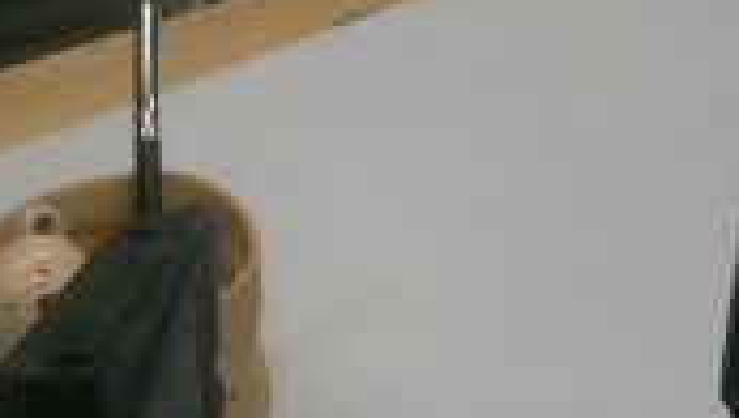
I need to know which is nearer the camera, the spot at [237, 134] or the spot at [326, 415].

the spot at [326, 415]

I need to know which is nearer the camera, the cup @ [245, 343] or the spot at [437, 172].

the cup @ [245, 343]

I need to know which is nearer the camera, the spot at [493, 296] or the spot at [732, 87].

the spot at [493, 296]

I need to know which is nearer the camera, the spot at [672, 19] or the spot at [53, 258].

the spot at [53, 258]

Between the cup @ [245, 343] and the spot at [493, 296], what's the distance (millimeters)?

approximately 128 mm

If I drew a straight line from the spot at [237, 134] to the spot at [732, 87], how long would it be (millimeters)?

approximately 262 mm

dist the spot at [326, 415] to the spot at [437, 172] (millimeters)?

approximately 146 mm

